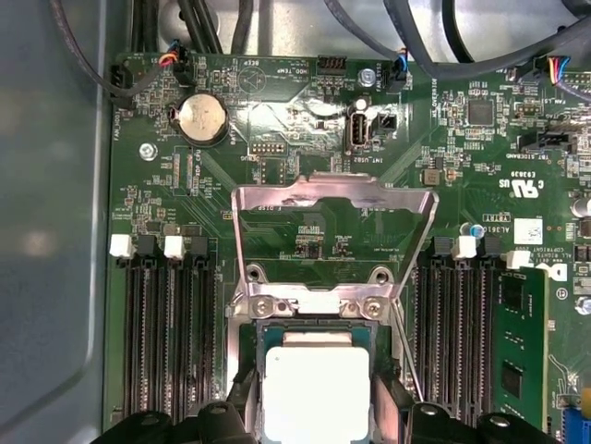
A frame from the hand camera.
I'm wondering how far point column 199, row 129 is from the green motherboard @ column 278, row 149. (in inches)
1.4 in
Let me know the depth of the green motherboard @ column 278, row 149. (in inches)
6.3 in
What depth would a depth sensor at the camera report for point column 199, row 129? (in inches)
6.0 in
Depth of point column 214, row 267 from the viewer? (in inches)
6.2 in
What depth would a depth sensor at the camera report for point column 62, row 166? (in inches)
5.0 in
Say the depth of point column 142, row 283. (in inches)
6.0 in
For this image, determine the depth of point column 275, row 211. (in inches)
6.3 in
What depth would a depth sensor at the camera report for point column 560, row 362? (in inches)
6.4 in
